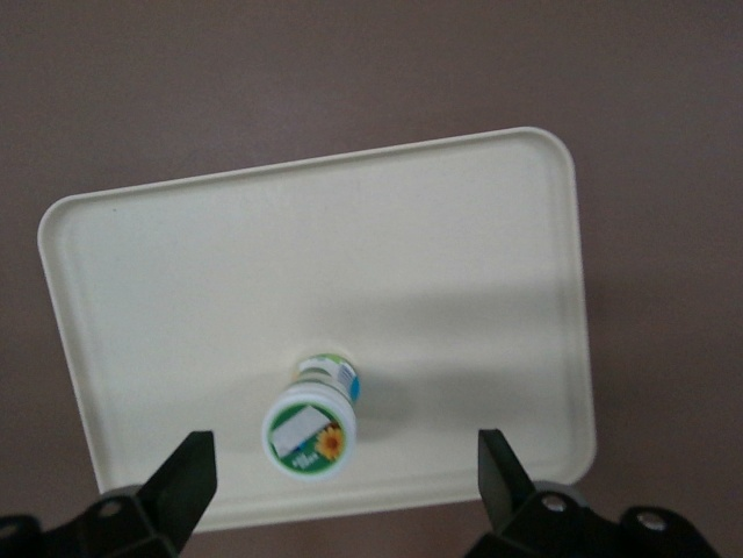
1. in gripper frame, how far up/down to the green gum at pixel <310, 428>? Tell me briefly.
You'd move 43 mm down.
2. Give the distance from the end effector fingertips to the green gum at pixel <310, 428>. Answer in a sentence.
The green gum at pixel <310, 428> sits 106 mm from the gripper's fingertips.
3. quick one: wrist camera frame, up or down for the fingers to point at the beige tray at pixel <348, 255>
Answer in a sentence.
For the fingers to point right at the beige tray at pixel <348, 255>, the wrist-cam view says move up.
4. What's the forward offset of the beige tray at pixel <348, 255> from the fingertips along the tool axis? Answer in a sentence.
The beige tray at pixel <348, 255> lies ahead of the gripper tips, along the gripper axis, by 180 mm.
